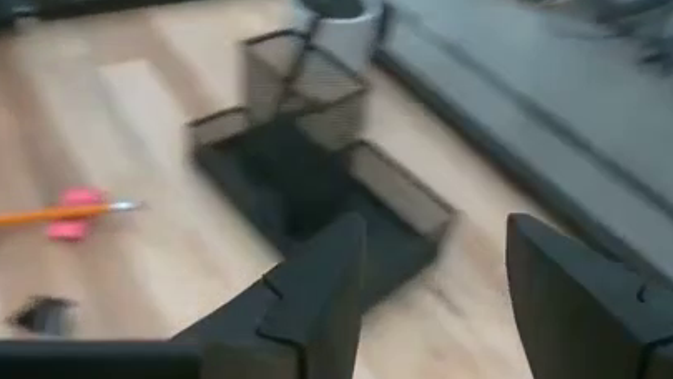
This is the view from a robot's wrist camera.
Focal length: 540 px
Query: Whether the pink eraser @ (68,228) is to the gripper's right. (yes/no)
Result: No
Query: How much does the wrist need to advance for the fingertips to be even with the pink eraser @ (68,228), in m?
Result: 0.231
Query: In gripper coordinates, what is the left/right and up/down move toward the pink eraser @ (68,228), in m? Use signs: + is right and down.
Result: -0.232, 0.134
